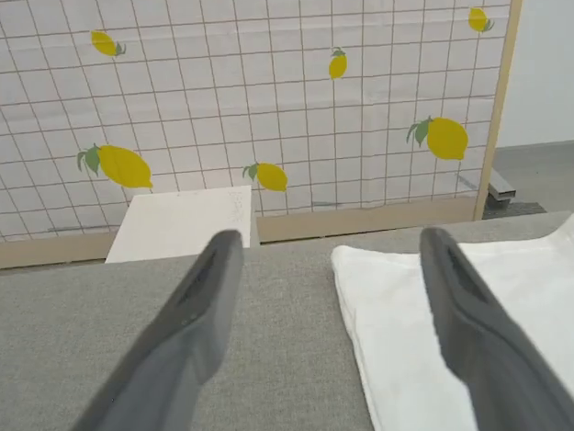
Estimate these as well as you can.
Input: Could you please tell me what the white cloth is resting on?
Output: The white cloth is lying on a grey surface.
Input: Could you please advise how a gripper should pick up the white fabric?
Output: Pinch a fold or edge of the fabric gently and lift it slowly so it doesn't slip.
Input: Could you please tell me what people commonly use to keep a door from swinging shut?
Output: A doorstop
Input: I'd like the distance from the camera to the point located at (181,223). A rough figure will do.
Output: Around 776 millimeters
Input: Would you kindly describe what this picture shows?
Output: Two dark gripper fingers reach over a grey surface holding a white cloth and a flat white item, with a lemon-decorated grid-patterned backdrop behind them.
